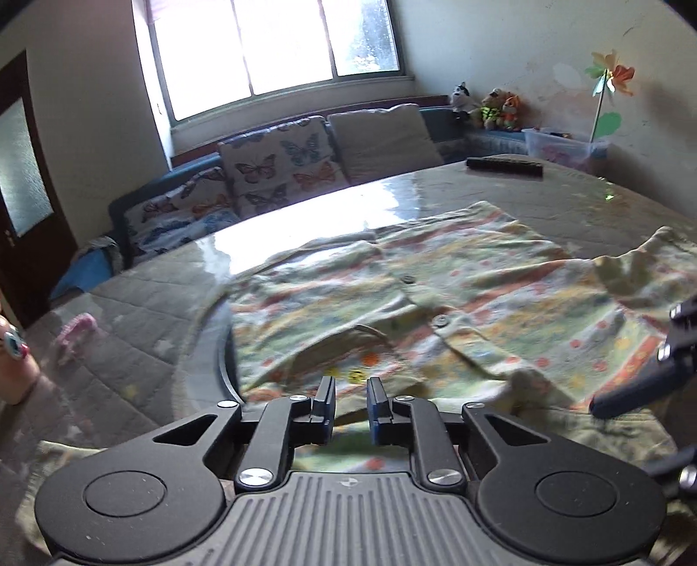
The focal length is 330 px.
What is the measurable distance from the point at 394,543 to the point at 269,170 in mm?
1765

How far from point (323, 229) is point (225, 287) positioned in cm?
15.5

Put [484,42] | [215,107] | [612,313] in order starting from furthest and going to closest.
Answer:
[215,107]
[484,42]
[612,313]

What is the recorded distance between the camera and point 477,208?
0.386m

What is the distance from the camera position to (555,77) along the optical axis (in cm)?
120.6

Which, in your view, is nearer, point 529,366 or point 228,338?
point 529,366

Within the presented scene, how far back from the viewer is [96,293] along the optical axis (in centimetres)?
43.6

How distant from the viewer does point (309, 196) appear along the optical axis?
1647 millimetres

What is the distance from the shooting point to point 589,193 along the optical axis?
1.392 ft

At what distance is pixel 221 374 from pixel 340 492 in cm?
21.5

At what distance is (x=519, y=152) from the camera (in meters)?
1.535

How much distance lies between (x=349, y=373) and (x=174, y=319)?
0.710 ft

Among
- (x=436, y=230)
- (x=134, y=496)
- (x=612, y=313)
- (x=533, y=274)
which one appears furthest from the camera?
(x=436, y=230)

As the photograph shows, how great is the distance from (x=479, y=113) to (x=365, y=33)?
4.611 ft

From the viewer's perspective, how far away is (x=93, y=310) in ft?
1.271

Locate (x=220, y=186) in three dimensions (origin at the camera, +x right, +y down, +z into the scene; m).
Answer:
(-0.702, -0.638, 1.546)

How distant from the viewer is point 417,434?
82 mm

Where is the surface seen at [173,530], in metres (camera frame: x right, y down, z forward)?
(-0.029, 0.036, 0.037)

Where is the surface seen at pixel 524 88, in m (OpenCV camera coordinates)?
(1.066, -1.347, 1.452)

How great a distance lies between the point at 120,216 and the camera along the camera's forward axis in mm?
1428

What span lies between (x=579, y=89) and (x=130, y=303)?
2061mm

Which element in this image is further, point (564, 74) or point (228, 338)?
point (564, 74)

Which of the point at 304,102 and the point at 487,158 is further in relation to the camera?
the point at 304,102
